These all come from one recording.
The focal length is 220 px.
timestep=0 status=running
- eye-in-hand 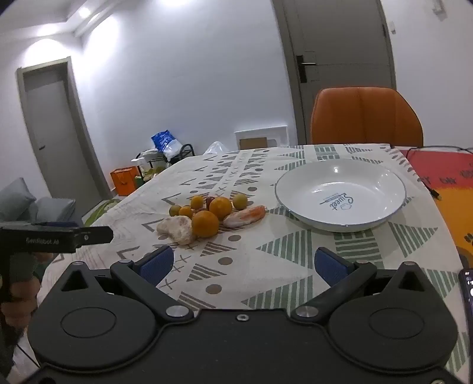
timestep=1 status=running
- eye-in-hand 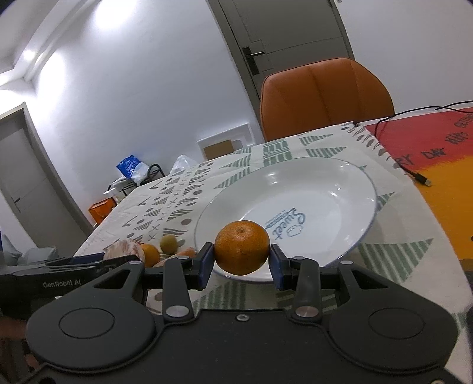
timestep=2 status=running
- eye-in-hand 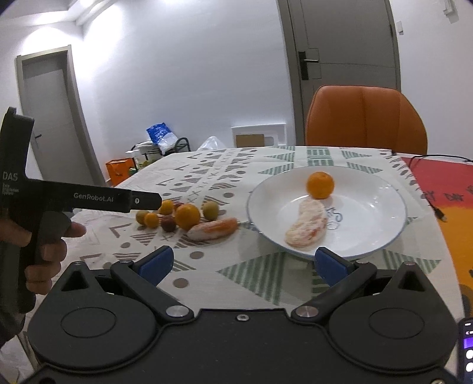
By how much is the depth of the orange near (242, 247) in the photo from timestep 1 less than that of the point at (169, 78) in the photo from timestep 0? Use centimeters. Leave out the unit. 168.4
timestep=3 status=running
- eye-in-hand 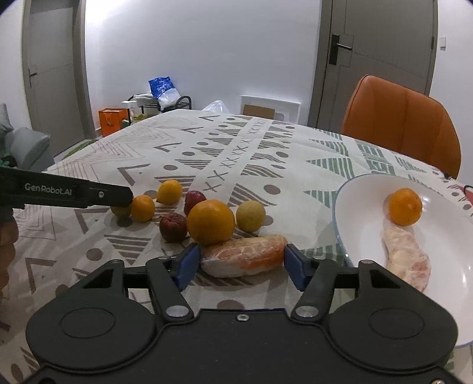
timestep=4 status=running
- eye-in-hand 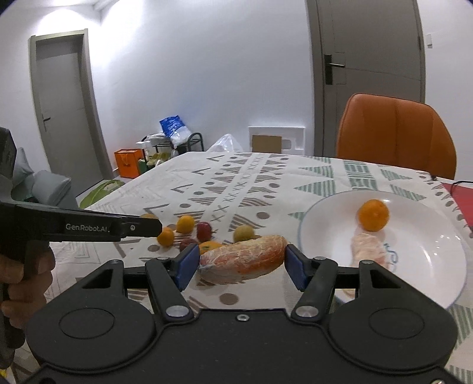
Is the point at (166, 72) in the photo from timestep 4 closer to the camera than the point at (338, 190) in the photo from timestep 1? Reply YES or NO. NO
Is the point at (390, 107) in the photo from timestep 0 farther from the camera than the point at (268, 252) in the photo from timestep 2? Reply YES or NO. YES
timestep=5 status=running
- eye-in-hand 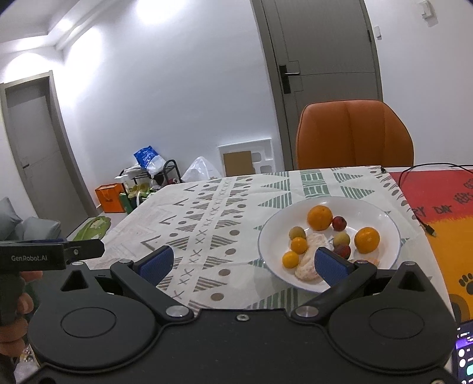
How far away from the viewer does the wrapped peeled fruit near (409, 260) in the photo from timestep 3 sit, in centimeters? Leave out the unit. 13.9
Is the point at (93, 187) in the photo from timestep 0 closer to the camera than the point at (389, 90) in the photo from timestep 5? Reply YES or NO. NO
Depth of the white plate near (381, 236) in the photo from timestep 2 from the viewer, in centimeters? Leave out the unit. 20.7
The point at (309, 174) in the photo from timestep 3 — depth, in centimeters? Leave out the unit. 27.1
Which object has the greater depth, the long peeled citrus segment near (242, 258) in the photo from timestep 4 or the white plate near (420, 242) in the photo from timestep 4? white plate
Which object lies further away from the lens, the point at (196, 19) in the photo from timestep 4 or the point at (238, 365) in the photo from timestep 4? point at (196, 19) in the photo from timestep 4
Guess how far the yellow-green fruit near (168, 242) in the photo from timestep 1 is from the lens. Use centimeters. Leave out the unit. 29.3
